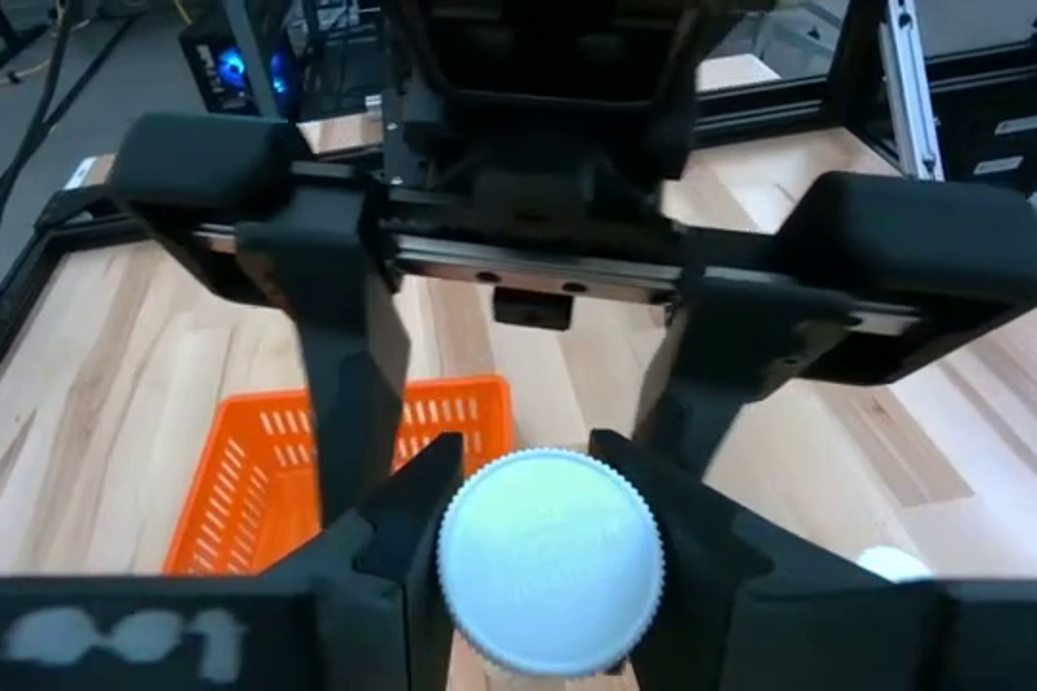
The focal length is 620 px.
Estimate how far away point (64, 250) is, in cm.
54.9
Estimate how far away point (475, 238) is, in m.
0.14
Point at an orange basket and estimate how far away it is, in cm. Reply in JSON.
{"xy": [248, 521], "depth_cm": 32.2}
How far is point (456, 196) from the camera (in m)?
0.14
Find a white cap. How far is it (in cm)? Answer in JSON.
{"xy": [552, 555], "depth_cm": 7.1}
